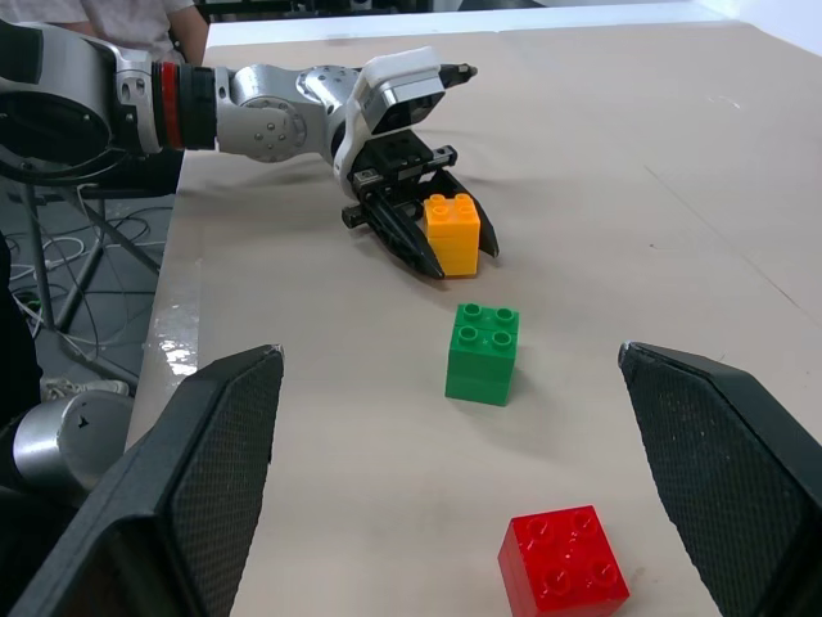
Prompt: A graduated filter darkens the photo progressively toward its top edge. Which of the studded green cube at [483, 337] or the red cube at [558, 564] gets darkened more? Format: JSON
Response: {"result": "the studded green cube"}

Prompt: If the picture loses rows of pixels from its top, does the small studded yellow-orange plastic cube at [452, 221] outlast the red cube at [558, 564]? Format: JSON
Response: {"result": "no"}

